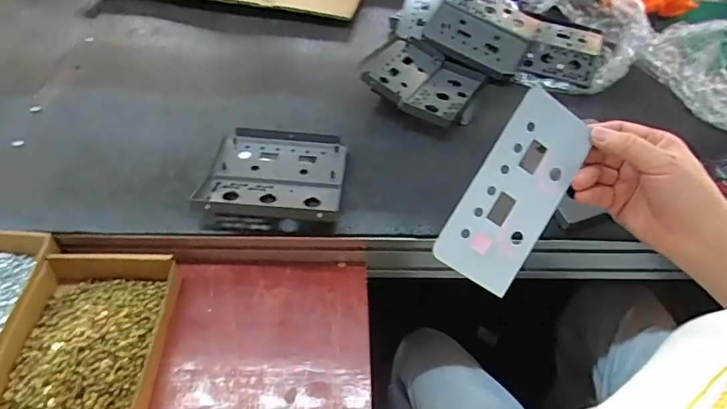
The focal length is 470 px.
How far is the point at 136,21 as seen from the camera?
780 mm

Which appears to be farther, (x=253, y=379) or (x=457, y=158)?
(x=457, y=158)

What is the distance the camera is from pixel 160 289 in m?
0.508

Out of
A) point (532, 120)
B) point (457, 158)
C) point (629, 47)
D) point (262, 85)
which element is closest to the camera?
point (532, 120)

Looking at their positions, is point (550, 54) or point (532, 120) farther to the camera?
point (550, 54)

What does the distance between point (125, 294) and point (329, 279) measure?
0.713 ft

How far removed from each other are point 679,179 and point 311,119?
42.8cm

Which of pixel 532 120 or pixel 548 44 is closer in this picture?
pixel 532 120

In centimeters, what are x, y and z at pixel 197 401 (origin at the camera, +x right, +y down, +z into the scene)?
(-15.7, 18.7, 44.1)

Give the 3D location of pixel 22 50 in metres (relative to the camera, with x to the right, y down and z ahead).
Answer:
(-0.544, -0.246, 0.744)

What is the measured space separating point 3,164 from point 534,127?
59.8cm

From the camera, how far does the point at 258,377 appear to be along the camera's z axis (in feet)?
1.519

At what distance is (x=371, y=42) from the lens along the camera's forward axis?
0.808 metres

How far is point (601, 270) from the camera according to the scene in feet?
1.936

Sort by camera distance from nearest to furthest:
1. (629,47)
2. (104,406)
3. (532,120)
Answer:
(532,120), (104,406), (629,47)

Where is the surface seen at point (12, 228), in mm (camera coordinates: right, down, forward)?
(-380, 26, 505)

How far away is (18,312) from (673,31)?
38.23 inches

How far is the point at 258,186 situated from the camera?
1.801ft

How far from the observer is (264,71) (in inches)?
27.94

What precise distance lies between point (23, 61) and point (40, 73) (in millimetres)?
70

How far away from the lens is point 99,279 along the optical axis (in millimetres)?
513

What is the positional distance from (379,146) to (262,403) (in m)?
0.330

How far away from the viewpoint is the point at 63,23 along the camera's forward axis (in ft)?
2.732
